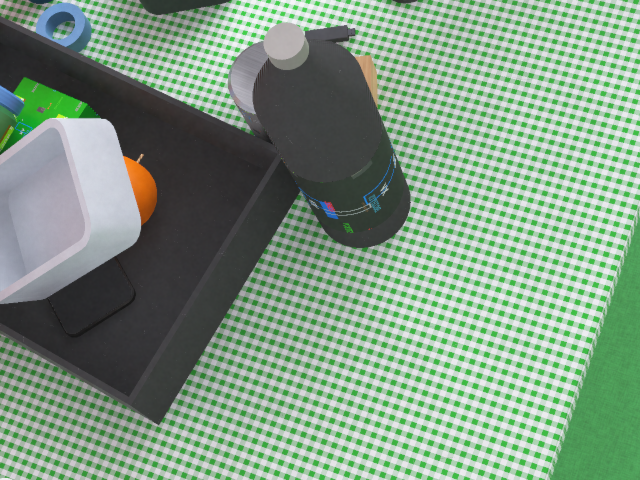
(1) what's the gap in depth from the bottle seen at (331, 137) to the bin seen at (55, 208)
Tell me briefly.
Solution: The gap is 0.6 feet.
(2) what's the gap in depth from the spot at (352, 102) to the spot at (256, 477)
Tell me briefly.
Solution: The gap is 0.5 feet.
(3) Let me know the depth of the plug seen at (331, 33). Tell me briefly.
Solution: Roughly 4.3 feet from the viewpoint.
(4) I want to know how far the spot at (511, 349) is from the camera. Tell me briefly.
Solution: Roughly 3.9 feet from the viewpoint.
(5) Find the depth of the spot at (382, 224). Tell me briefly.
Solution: The camera is 4.0 feet from the spot at (382, 224).
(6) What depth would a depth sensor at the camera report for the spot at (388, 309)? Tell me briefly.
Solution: I'd say 4.0 feet.
